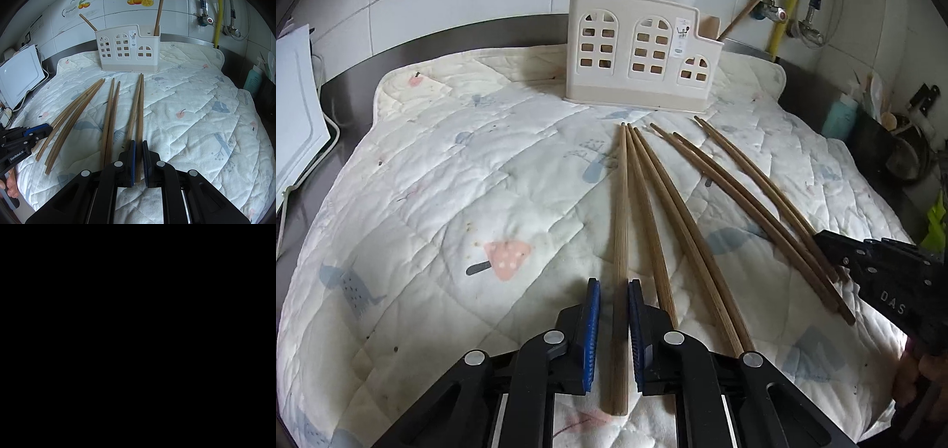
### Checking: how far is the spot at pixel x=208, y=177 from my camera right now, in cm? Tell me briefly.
The camera is 8.7cm from the spot at pixel x=208, y=177.

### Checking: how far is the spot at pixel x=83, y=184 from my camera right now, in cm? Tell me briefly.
The camera is 5.5cm from the spot at pixel x=83, y=184.

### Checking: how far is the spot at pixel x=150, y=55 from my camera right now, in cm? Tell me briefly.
The camera is 24.5cm from the spot at pixel x=150, y=55.

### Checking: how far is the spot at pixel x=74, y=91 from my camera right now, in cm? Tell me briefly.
The camera is 23.4cm from the spot at pixel x=74, y=91.

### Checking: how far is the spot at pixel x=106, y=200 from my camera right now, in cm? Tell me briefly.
The camera is 4.5cm from the spot at pixel x=106, y=200.

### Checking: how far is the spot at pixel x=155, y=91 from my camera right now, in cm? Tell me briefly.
The camera is 20.7cm from the spot at pixel x=155, y=91.

